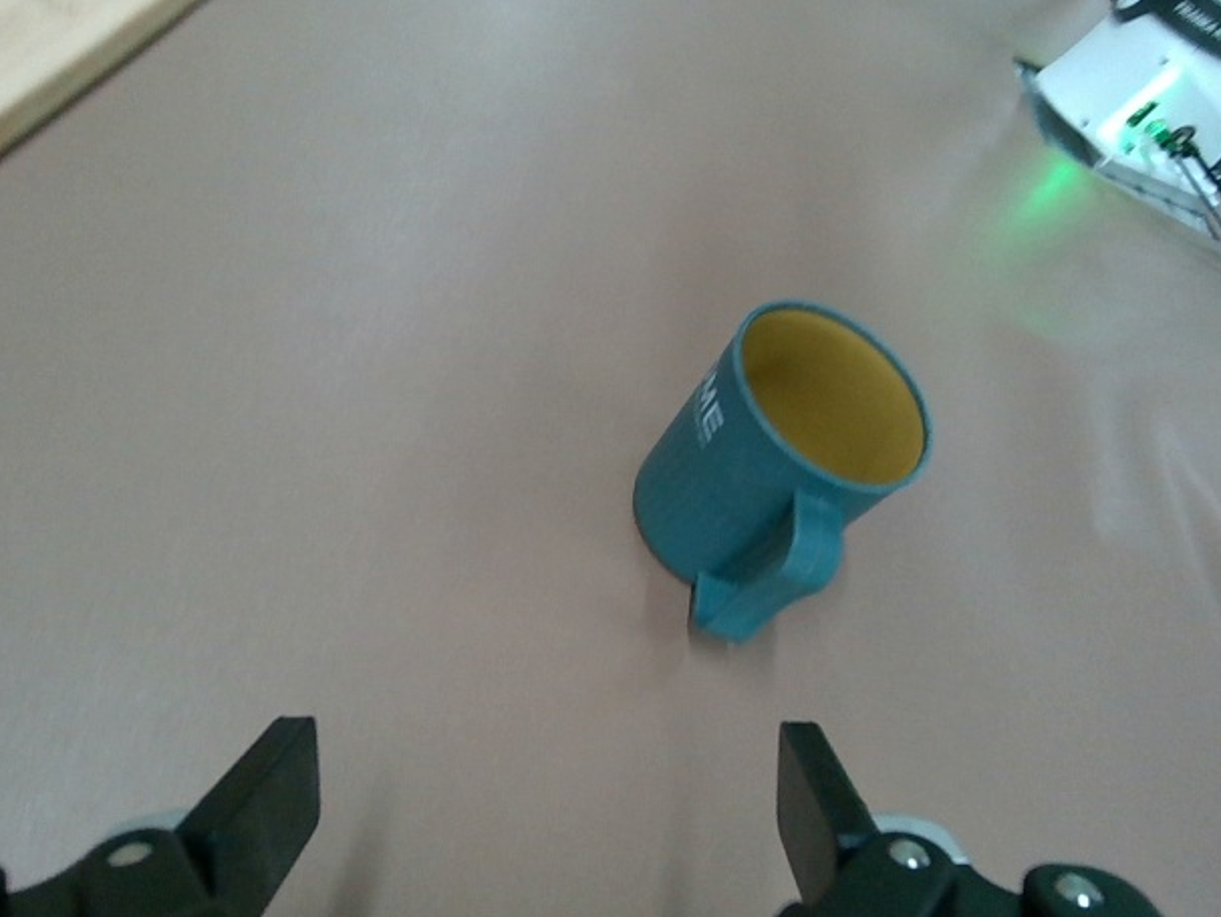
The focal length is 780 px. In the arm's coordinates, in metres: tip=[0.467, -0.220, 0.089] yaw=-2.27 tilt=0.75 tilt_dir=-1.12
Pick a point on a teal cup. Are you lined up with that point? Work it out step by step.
Teal cup: at (736, 533)
Where the gripper would land, going straight down: (461, 807)
Gap right in the picture ≈ 0.081 m
Gap up in the picture ≈ 0.085 m
Picture right, in the arm's axes = (cos(yaw), sin(yaw)) = (cos(-2.27), sin(-2.27)) = (-0.644, -0.765)
Picture up, in the arm's axes = (-sin(yaw), cos(yaw)) = (0.765, -0.644)
Move = gap right × picture right + gap up × picture up = 0.081 × (-0.644, -0.765) + 0.085 × (0.765, -0.644) = (0.013, -0.117) m
Target = tip + move = (0.467, -0.220) + (0.013, -0.117) = (0.480, -0.337) m
Distance to move = √(0.013² + (-0.117)²) = 0.118 m
Lined up (within 0.02 m)? 0.118 ≥ 0.02, so no
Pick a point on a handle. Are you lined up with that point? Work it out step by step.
Handle: at (792, 563)
Where the gripper would land, going straight down: (461, 807)
Gap right in the picture ≈ 0.083 m
Gap up in the picture ≈ 0.062 m
Picture right, in the arm's axes = (cos(yaw), sin(yaw)) = (cos(-2.27), sin(-2.27)) = (-0.644, -0.765)
Picture up, in the arm's axes = (-sin(yaw), cos(yaw)) = (0.765, -0.644)
Move = gap right × picture right + gap up × picture up = 0.083 × (-0.644, -0.765) + 0.062 × (0.765, -0.644) = (-0.006, -0.103) m
Target = tip + move = (0.467, -0.220) + (-0.006, -0.103) = (0.461, -0.323) m
Distance to move = √((-0.006)² + (-0.103)²) = 0.103 m
Lined up (within 0.02 m)? 0.103 ≥ 0.02, so no
